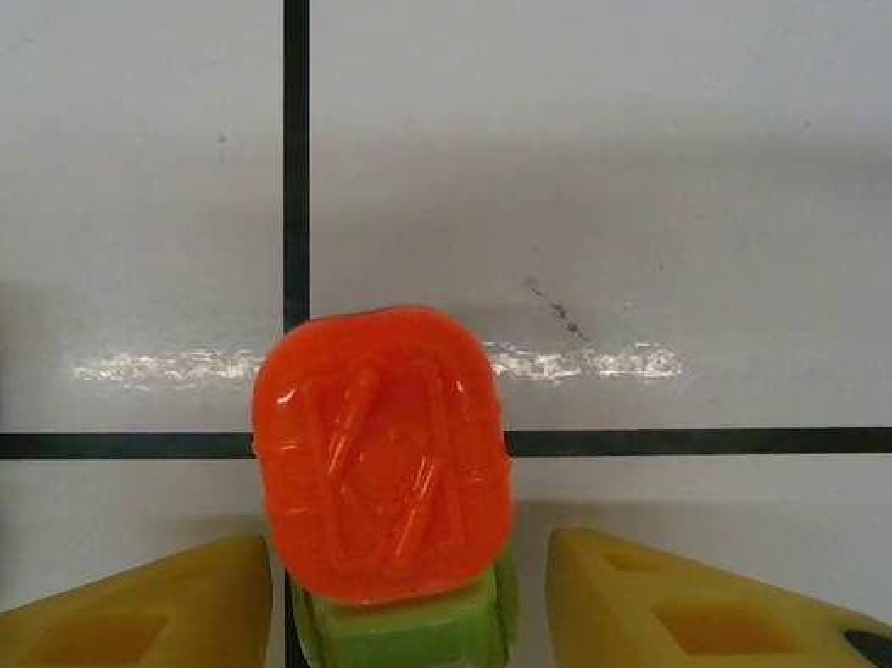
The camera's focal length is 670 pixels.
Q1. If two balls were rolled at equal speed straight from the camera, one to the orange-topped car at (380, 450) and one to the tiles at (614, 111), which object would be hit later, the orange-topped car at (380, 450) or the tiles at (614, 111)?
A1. the tiles

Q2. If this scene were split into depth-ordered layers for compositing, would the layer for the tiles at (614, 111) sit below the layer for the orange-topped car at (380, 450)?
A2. yes

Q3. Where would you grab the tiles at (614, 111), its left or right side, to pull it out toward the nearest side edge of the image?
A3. right

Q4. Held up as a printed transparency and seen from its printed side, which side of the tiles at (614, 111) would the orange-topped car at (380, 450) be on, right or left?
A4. left

